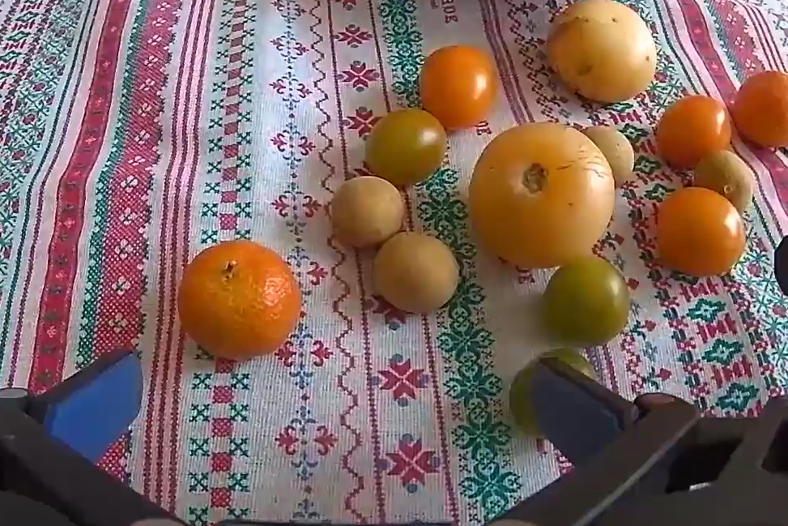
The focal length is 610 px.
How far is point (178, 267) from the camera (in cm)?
21.3
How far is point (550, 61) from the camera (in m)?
0.254
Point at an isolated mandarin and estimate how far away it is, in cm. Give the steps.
Position in the image: (240, 288)
Opposite edges: (178, 300), (300, 300)
Size in pixels = 300 − 178 = 122 px
Real size ≈ 3.7 cm
Depth = focal length × real size ÷ size in pixels = 610 × 3.7 ÷ 122 = 18.5 cm
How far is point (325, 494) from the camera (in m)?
0.166
